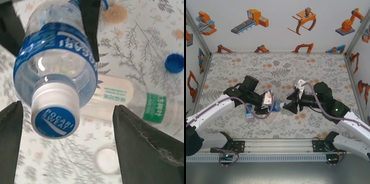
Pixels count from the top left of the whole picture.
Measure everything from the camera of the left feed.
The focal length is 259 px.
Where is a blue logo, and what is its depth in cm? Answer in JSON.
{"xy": [54, 115], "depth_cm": 15.2}
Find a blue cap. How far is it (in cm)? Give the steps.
Position in the image: (175, 62)
Endpoints: (175, 53), (175, 73)
Apparent size = 73 - 53 = 20 px
Actual size ~ 3.3 cm
Distance from the camera = focal length * actual size / apparent size = 259 * 3.3 / 20 = 42.7 cm
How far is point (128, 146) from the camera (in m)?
0.111
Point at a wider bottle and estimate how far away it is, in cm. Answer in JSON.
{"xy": [122, 97], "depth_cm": 34.9}
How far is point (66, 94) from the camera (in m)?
0.158
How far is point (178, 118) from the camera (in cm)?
38.5
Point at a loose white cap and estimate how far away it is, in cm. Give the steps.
Position in the image: (108, 160)
Endpoints: (105, 148), (108, 173)
Apparent size = sqrt((108 - 105)**2 + (173 - 148)**2) = 25 px
Actual size ~ 3.6 cm
Distance from the camera = focal length * actual size / apparent size = 259 * 3.6 / 25 = 37.3 cm
